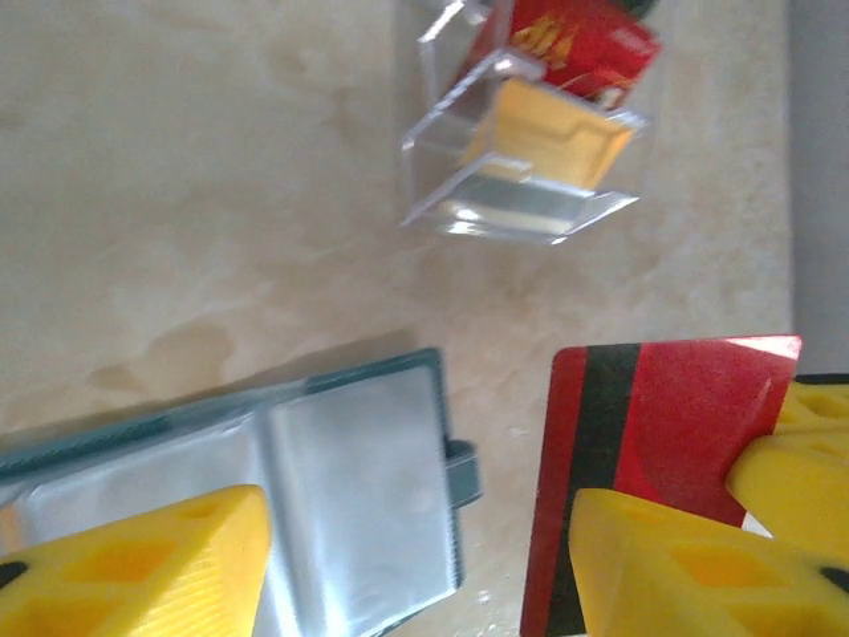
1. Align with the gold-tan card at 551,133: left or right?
Right
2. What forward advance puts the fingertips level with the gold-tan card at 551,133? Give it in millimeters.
148 millimeters
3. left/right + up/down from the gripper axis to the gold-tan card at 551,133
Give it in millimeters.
51 millimeters to the right, 49 millimeters up
